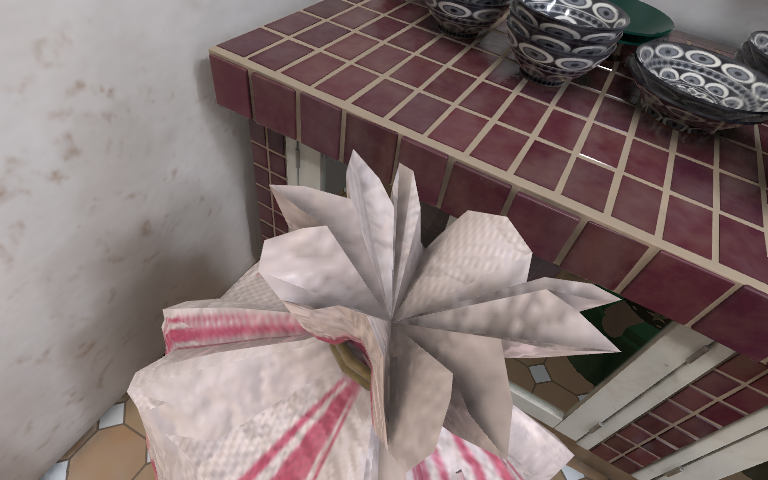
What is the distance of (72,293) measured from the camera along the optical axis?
63.0 cm

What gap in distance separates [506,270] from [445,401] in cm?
11.5

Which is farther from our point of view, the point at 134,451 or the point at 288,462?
the point at 134,451

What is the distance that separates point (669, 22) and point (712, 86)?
163 millimetres

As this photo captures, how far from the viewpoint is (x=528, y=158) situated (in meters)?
0.516

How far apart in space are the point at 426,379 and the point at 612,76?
691mm

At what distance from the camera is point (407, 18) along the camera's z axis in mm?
759

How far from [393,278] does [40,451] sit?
766 millimetres

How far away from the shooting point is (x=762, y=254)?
1.487 ft

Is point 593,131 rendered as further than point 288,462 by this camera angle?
Yes

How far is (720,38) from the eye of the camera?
88.8cm

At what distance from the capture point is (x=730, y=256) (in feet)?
1.458

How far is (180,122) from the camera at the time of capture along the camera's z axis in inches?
26.63

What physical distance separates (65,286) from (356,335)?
560 mm

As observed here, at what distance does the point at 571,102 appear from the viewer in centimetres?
62.7

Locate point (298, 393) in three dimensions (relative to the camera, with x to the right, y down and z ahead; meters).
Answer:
(-0.063, 0.113, 0.319)

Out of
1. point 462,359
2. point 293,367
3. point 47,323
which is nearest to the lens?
point 462,359

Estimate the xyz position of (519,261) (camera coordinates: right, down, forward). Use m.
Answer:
(0.090, 0.014, 0.287)

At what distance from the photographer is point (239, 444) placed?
0.328m

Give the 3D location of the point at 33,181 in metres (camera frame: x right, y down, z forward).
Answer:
(-0.414, -0.069, 0.511)

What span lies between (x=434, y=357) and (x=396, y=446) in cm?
5.1

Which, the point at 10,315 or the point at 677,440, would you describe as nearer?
the point at 10,315

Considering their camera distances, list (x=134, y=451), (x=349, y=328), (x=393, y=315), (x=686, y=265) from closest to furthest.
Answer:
(x=349, y=328) → (x=393, y=315) → (x=686, y=265) → (x=134, y=451)
